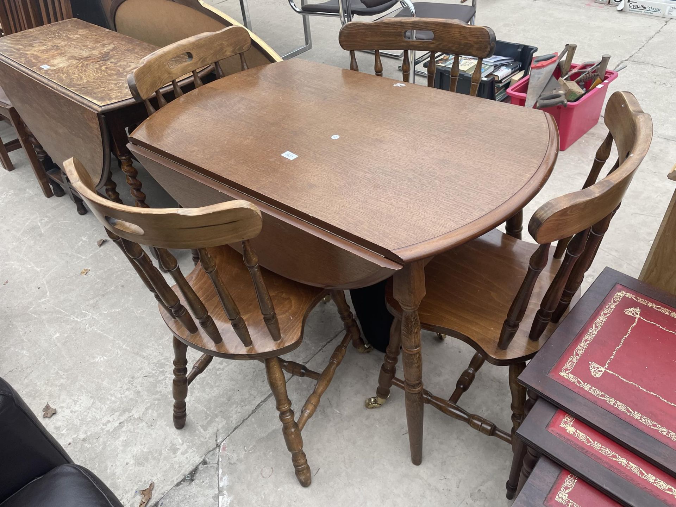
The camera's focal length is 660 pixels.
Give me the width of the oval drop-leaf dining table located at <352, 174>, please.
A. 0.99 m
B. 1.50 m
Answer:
A.
